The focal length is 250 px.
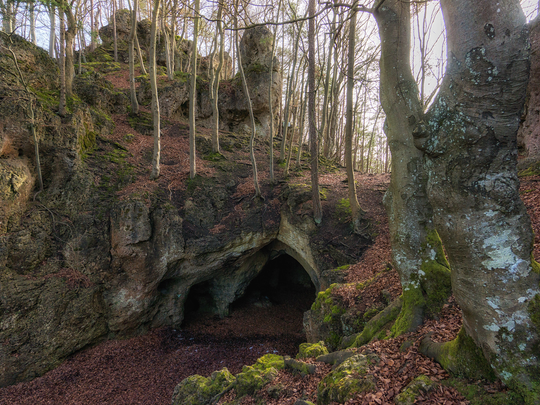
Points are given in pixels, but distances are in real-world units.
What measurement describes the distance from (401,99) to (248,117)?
16.1 meters

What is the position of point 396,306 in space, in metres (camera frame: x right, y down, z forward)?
(2.19, 1.80, 4.28)

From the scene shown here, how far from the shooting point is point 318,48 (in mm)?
15615

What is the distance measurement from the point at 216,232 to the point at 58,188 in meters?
5.59

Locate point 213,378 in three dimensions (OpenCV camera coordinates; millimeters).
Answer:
(-1059, 3310, 4805)

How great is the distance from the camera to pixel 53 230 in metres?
8.48

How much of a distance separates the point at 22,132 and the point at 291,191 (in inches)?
371

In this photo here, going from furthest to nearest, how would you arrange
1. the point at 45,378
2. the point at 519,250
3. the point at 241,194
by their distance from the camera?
the point at 241,194
the point at 45,378
the point at 519,250

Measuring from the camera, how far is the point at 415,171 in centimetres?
358

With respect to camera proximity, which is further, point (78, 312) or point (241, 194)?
point (241, 194)

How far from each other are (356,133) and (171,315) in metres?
19.4

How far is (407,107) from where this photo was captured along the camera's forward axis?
11.8 ft

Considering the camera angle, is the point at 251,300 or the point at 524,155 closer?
the point at 524,155

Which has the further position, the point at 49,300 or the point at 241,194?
the point at 241,194

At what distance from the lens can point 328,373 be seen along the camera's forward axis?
3.35m

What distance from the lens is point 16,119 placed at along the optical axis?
833 centimetres

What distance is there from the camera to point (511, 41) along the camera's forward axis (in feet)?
6.08

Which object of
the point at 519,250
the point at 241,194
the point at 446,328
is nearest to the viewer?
the point at 519,250

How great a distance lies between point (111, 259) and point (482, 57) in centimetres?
1042

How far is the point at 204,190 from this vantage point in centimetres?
1107

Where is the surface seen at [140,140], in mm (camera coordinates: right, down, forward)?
(-6359, -3071, 12774)

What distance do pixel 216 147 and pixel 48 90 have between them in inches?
272

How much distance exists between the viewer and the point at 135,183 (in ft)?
33.8
